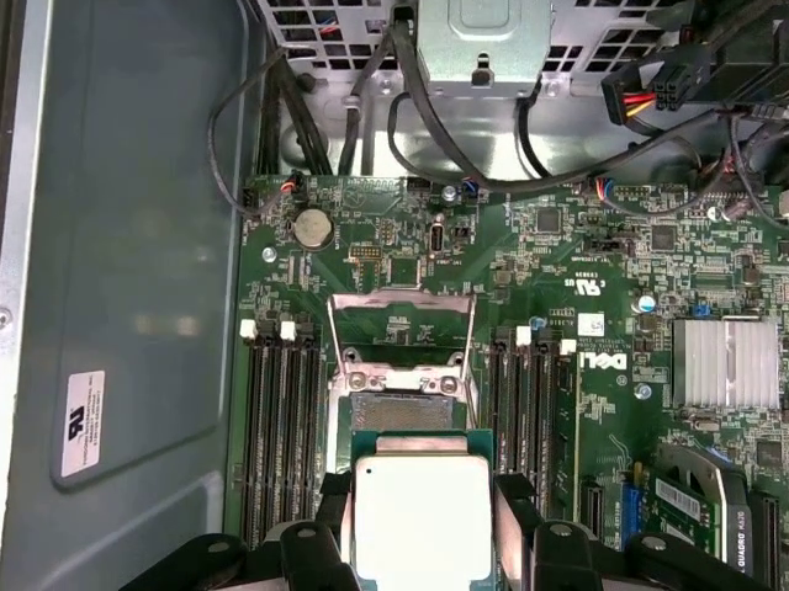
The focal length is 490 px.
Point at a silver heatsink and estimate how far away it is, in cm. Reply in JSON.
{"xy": [725, 363], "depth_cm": 23.0}
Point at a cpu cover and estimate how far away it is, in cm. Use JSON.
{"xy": [402, 297], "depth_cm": 25.4}
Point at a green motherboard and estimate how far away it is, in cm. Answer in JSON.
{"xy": [544, 264], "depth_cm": 25.2}
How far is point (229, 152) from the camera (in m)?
0.25
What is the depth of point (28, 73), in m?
0.12
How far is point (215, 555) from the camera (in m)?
0.10
